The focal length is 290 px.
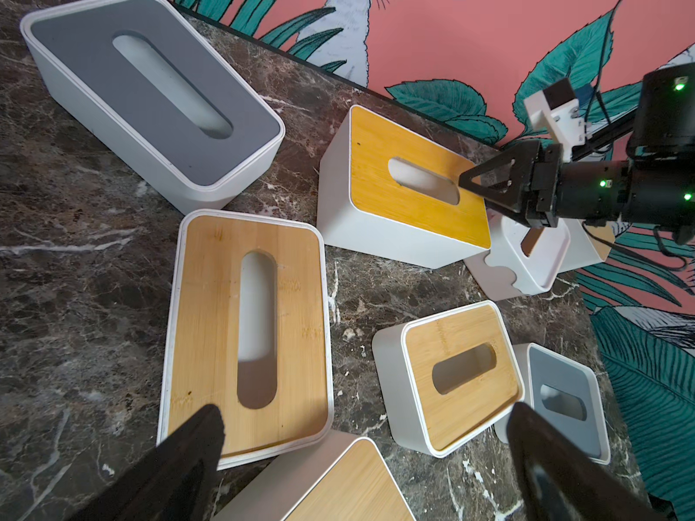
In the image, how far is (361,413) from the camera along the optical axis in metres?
0.32

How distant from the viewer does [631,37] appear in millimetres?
468

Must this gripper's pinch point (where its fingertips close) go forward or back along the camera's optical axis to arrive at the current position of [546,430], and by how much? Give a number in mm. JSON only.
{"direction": "back", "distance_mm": 20}

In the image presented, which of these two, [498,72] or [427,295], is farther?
[498,72]

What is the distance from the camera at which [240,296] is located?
0.24 m

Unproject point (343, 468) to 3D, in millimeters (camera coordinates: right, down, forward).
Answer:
(-2, 134, 205)

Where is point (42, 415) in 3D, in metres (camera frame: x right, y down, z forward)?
(-0.210, 0.101, 0.215)

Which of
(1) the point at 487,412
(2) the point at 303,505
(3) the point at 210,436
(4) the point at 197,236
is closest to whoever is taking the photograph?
(3) the point at 210,436

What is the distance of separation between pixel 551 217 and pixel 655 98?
11.5 cm

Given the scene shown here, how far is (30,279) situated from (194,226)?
0.12 metres

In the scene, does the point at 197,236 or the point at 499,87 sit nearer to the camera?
the point at 197,236

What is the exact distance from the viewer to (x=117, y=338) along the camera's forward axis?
0.24 meters

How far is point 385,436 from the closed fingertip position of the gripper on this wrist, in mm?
270

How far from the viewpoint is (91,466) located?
21.8cm

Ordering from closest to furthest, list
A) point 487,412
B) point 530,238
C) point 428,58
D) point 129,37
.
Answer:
point 129,37, point 487,412, point 530,238, point 428,58

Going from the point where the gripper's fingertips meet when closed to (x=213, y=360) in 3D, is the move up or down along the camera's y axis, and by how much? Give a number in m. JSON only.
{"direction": "down", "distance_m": 0.019}

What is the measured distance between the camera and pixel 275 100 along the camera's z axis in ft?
1.28

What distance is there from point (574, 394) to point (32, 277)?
633 millimetres

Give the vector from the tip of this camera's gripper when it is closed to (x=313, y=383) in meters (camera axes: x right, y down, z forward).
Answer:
(-0.033, 0.047, 0.151)

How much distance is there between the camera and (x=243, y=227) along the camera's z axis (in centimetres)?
25.7

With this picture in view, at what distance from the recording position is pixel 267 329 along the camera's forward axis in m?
0.26

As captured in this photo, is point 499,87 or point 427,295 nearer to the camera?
point 427,295

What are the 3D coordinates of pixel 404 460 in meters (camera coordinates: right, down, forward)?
(0.064, 0.210, 0.329)

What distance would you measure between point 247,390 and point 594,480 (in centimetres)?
22.5

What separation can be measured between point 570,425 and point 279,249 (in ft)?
1.48

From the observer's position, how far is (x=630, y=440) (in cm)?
60.1

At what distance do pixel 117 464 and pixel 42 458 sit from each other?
1.68 inches
